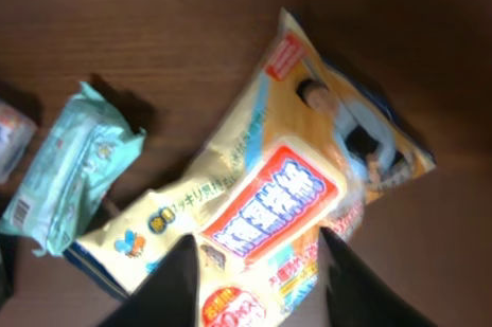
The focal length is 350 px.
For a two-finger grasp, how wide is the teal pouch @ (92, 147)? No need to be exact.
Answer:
Somewhere near 6 centimeters.
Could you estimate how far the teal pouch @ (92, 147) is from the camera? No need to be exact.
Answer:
The teal pouch @ (92, 147) sits about 23 centimeters away.
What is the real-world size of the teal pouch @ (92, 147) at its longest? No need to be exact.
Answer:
Estimated 10 centimeters.
